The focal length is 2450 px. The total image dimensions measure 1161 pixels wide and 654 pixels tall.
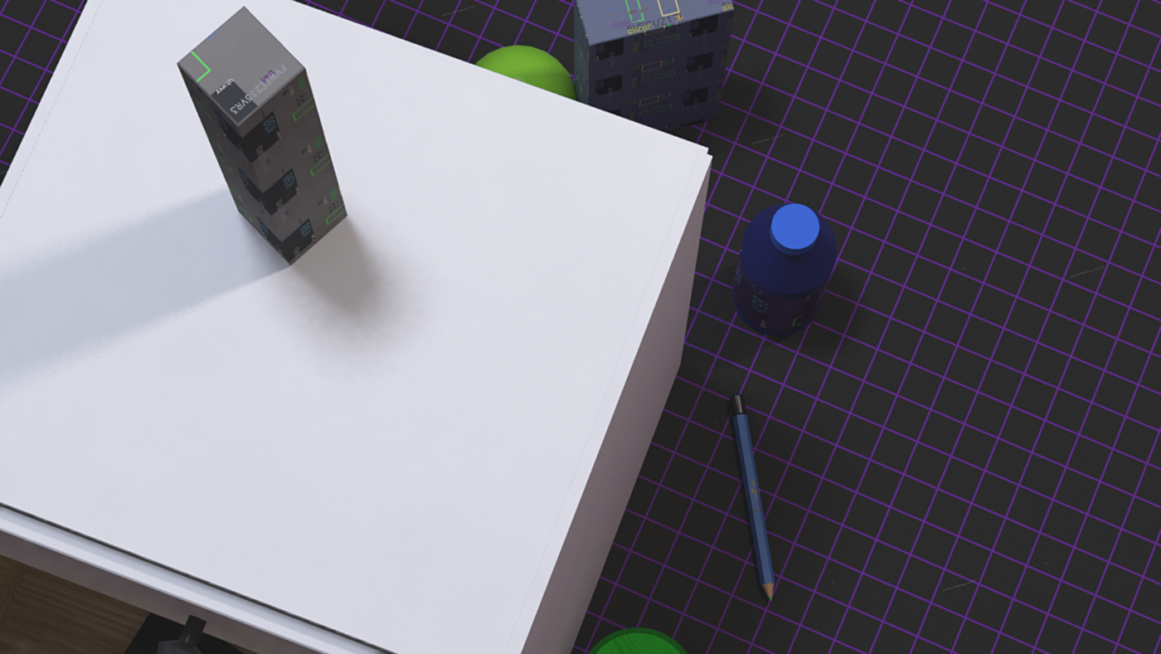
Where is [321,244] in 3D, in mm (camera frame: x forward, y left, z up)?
(1260, 133, 42)

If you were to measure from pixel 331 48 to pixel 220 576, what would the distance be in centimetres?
28.4

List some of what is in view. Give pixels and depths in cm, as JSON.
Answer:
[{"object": "box", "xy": [653, 59], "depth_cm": 158.0}]

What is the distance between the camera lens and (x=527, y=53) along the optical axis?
1.661 metres

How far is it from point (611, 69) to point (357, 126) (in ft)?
1.097

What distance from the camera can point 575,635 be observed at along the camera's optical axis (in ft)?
5.269

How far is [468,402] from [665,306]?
5.77 inches

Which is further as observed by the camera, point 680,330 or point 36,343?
point 680,330

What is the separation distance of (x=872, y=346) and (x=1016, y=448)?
0.118 m

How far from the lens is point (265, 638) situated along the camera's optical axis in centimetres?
124.8

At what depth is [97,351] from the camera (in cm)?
124.5

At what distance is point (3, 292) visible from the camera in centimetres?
125.3

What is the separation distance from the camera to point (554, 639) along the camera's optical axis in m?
1.411

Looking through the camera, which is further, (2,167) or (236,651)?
(2,167)

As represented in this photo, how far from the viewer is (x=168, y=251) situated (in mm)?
1259

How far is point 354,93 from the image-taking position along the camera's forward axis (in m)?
1.283

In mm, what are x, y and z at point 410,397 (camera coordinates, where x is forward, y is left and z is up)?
(1238, 86, -36)

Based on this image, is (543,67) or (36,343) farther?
(543,67)
